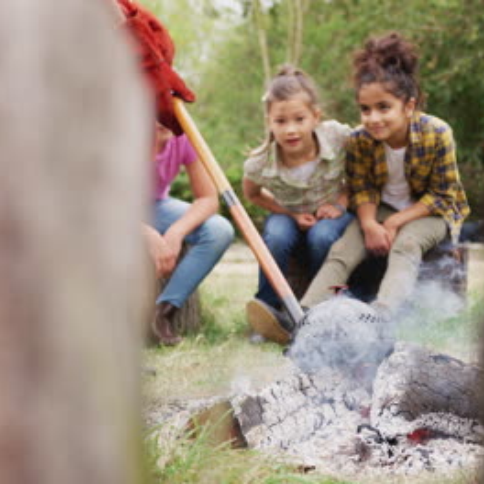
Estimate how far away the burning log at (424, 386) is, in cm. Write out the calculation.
Edge pixels: (373, 380), (477, 380)
Actual span ≈ 37.3 cm
Span in pixels = 477 - 373 = 104 px
Focal length ≈ 790 px
Distance from the camera = focal length · actual span / span in pixels = 790 · 37.3 / 104 = 283.3 cm
